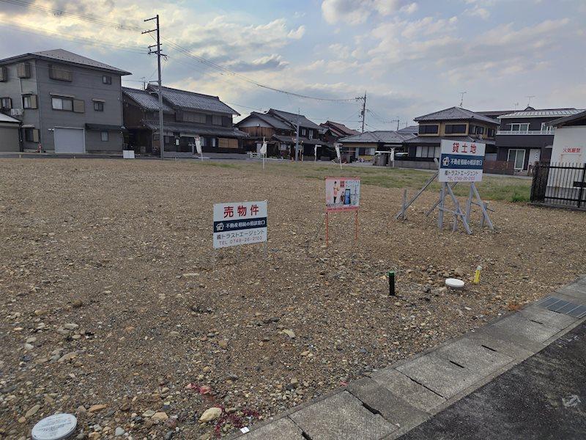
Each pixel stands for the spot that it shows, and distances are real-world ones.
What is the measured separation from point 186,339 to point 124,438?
130 cm

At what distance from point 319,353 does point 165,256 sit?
353 cm

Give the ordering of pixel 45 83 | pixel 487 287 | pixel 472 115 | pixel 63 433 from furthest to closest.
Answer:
pixel 472 115 > pixel 45 83 > pixel 487 287 > pixel 63 433

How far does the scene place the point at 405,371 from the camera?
3.57m

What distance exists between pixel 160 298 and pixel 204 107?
151ft

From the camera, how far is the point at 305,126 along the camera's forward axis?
64062 mm

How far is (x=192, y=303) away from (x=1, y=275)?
269cm

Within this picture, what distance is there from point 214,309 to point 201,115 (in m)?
46.3

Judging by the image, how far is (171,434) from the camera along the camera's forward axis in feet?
8.82

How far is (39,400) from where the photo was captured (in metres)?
2.93

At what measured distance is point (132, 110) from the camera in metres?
42.6

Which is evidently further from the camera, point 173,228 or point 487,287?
point 173,228

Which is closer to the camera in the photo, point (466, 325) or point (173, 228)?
point (466, 325)

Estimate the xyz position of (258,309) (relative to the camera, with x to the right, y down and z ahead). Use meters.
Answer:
(-0.42, 1.10, 4.65)

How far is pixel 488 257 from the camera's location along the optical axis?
745 centimetres

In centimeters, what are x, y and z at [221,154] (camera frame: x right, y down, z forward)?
(-896, -822, 4772)

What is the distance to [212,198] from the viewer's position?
1226 cm

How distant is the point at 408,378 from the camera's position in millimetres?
3455

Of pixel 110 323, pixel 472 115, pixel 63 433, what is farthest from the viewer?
pixel 472 115

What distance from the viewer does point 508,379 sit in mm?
3469

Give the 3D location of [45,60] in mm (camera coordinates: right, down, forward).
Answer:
(-22037, -14201, 33906)

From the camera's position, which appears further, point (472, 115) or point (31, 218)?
point (472, 115)

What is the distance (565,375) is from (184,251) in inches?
217
